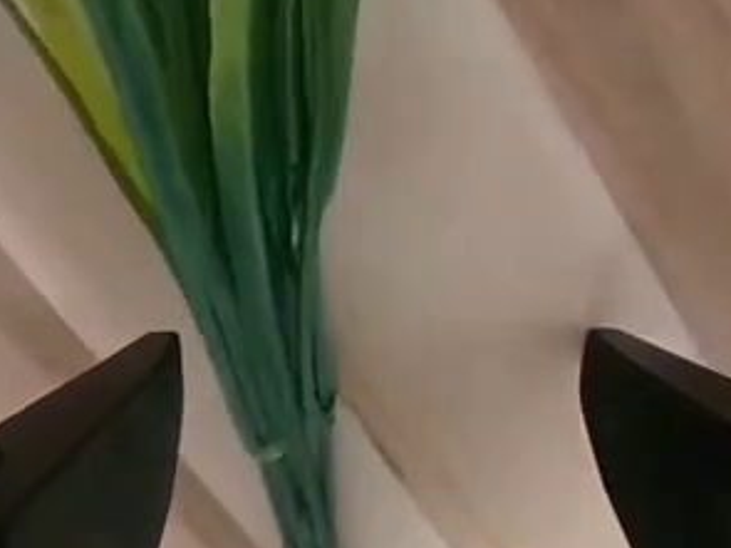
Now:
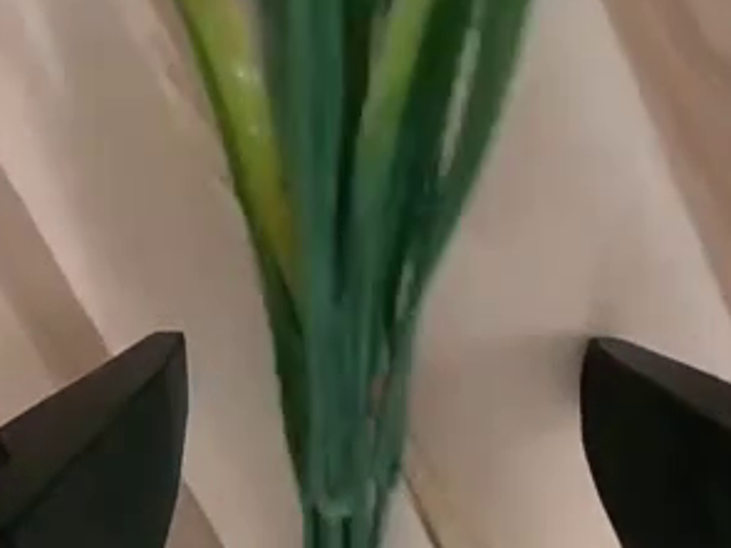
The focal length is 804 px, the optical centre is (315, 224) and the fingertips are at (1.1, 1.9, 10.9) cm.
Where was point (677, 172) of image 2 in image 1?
[566, 110]
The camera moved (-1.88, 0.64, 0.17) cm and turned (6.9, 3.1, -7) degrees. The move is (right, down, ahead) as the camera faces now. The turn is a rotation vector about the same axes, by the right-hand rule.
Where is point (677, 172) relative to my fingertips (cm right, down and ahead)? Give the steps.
Same point in image 1: (566, 110)
Lens distortion: small
Without the rotation = (566, 110) rotated by (-6.9, -3.1, 7) degrees = (523, 236)
Disparity in x = 523 - 677 = -154 px
Pixels from centre = 523 - 315 = 208 px
Depth = (focal length * move right - pixels from centre * move ahead) / disparity = (804 * (-1.88) - 208 * 0.17) / (-154) = (-1511.52 - 35.36) / (-154) = -1546.88 / (-154) = 10.0 cm
Right of the camera = (x - centre x) * depth / focal length = (677 - 315) * 10.0 / 804 = 4.5 cm
Down from the camera = (y - centre y) * depth / focal length = (172 - 224) * 10.0 / 804 = -0.6 cm
From the fingertips = (right, down, depth) - fingertips = (4.5, -0.6, 10.0) - (1.1, 1.9, 10.9) = (3.4, -2.5, -0.9) cm
Would closing now pinch that exact spot? no
